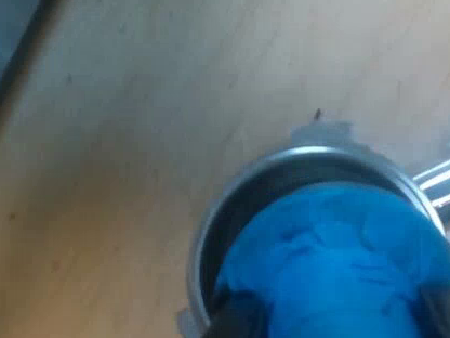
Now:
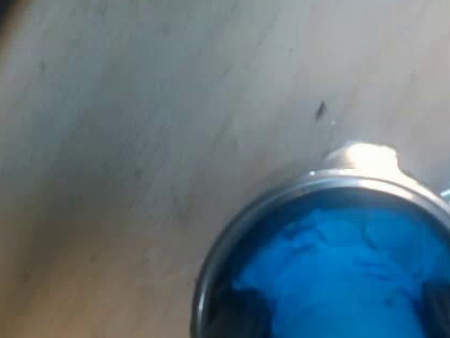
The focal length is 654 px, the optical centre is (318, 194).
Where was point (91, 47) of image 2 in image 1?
[113, 61]
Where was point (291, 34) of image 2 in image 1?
[290, 49]
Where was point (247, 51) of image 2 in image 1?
[251, 64]
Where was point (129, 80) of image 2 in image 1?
[146, 91]
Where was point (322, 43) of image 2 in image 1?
[318, 57]
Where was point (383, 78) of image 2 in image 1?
[372, 88]
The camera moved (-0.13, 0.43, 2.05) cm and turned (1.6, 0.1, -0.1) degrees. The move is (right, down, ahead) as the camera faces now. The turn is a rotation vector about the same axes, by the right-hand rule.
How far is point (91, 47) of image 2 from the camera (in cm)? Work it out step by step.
Match in image 1: (113, 61)
Lens distortion: small
With the camera's turn undone = (113, 61) rotated by (-1.6, -0.1, 0.1) degrees = (113, 79)
Parallax in y = 79 − 47 = 32 px
Pixels from centre = 79 − 194 = -115 px
Depth = (focal length × move down − pixels from centre × move ahead) ÷ parallax = (654 × 0.43 − (-115) × 2.05) ÷ 32 = (281.22 − (-235.75)) ÷ 32 = 516.97 ÷ 32 = 16.2 cm
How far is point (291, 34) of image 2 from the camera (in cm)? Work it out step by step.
Match in image 1: (290, 49)
Lens distortion: small
With the camera's turn undone = (290, 49) rotated by (-1.6, -0.1, 0.1) degrees = (289, 68)
Parallax in y = 68 − 34 = 34 px
Pixels from centre = 68 − 194 = -126 px
Depth = (focal length × move down − pixels from centre × move ahead) ÷ parallax = (654 × 0.43 − (-126) × 2.05) ÷ 34 = (281.22 − (-258.3)) ÷ 34 = 539.52 ÷ 34 = 15.9 cm
